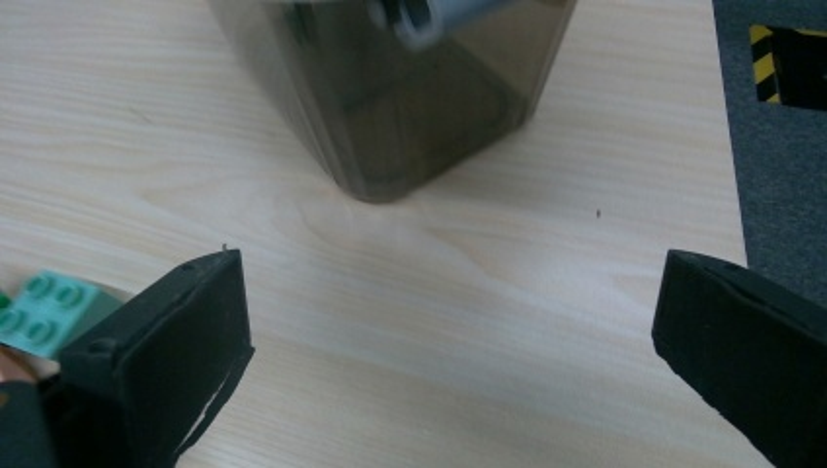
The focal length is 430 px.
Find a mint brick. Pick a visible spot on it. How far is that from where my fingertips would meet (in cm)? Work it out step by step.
Where the fingertips would meet: at (446, 258), depth ~ 11.2 cm
Mint brick: at (43, 312), depth ~ 17.0 cm
Forward = object depth - fingertip depth = 17.0 - 11.2 = 5.8 cm
Right of the fingertips ~ -15.8 cm
Down from the fingertips ~ 2.5 cm
Distance = sqrt(forward**2 + right**2 + down**2) = sqrt(5.8**2 + (-15.8)**2 + 2.5**2) = 17.0 cm
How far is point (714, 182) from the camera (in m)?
0.21
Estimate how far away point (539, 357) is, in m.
0.17
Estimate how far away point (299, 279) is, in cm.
19.3
